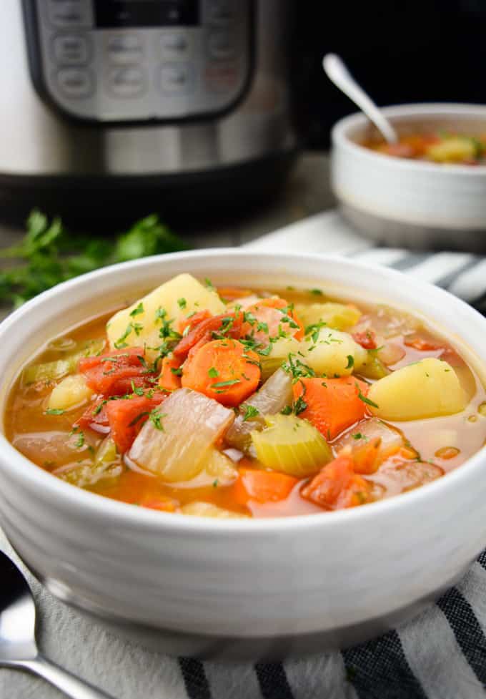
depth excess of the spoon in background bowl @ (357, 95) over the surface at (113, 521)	33.9 centimeters
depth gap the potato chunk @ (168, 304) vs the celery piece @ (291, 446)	6.6 centimeters
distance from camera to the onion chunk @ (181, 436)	35.6 centimeters
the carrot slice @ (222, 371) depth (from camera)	37.5 centimeters
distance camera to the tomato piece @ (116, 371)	38.4 centimeters
